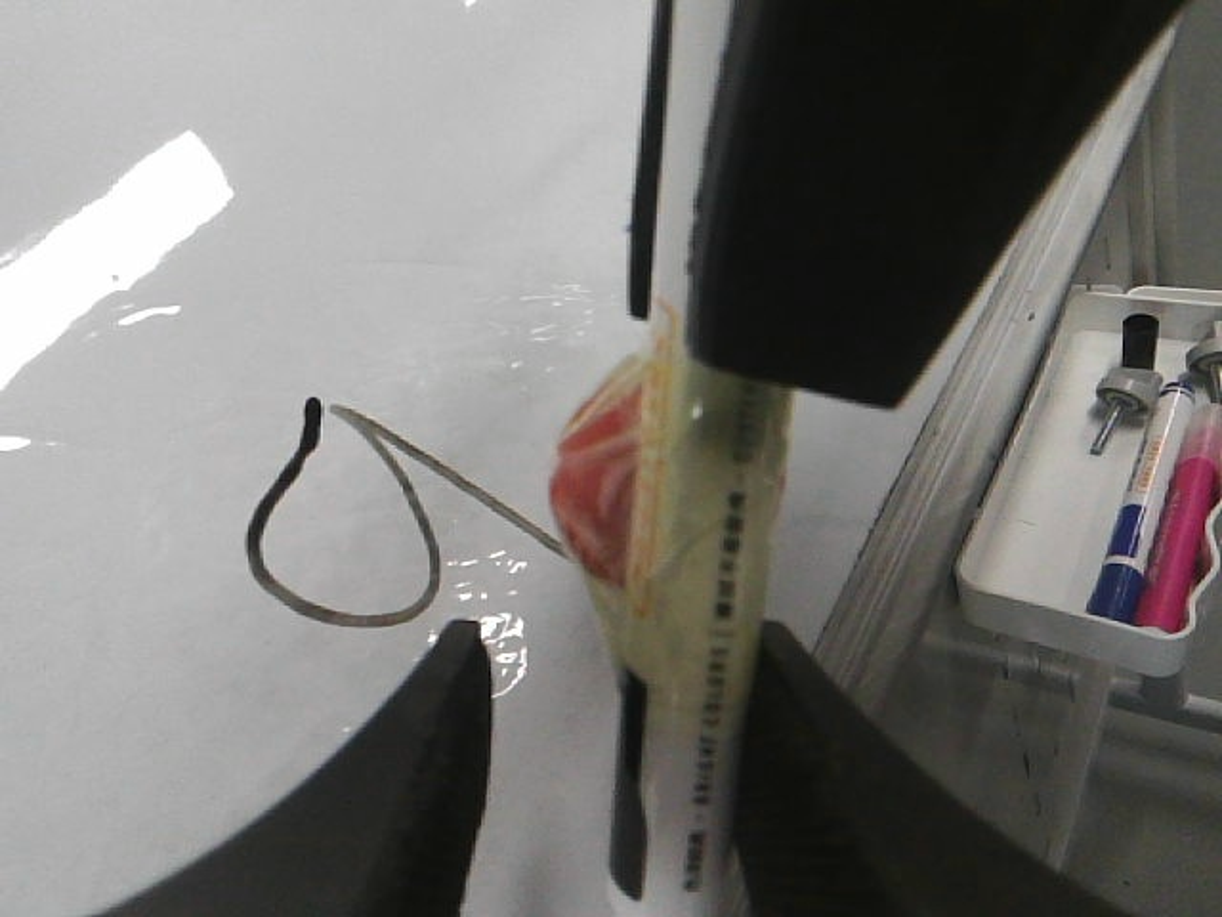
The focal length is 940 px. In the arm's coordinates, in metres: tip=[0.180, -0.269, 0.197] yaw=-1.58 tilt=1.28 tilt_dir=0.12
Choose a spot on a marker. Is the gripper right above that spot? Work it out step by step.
Marker: at (1121, 577)
Going straight down, the gripper lands at: (609, 688)
Gap right in the picture ≈ 0.121 m
Gap up in the picture ≈ 0.192 m
Picture right, in the arm's axes = (cos(yaw), sin(yaw)) = (cos(-1.58), sin(-1.58)) = (-0.009, -1.000)
Picture up, in the arm's axes = (-sin(yaw), cos(yaw)) = (1.000, -0.009)
Move = gap right · picture right + gap up · picture up = 0.121 · (-0.009, -1.000) + 0.192 · (1.000, -0.009) = (0.191, -0.123) m
New position = tip + move = (0.180, -0.269) + (0.191, -0.123) = (0.371, -0.392) m
Distance to move = √(0.191² + (-0.123)²) = 0.227 m
Lined up (within 0.02 m)? 0.227 ≥ 0.02, so no
